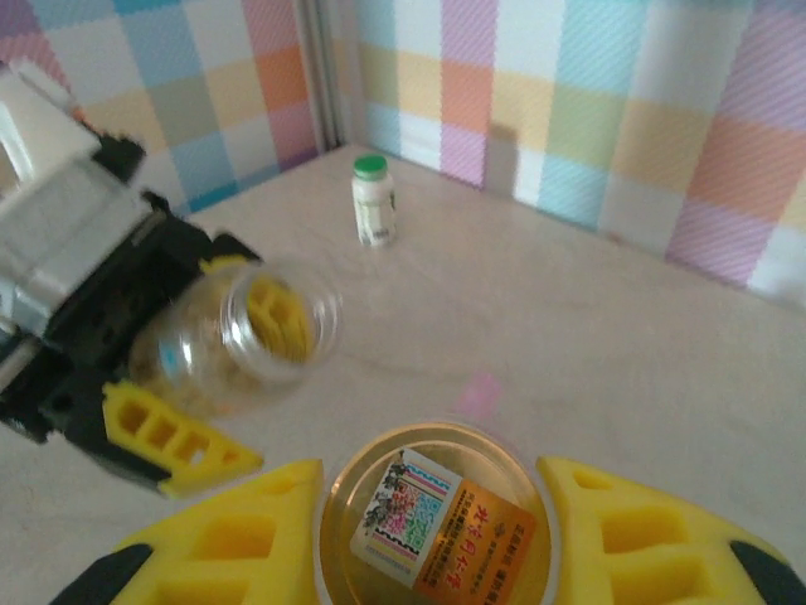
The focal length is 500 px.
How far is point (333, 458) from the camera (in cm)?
40.5
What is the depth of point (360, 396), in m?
0.45
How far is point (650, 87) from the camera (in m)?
0.50
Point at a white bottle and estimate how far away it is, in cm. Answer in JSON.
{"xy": [373, 188], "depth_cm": 57.3}
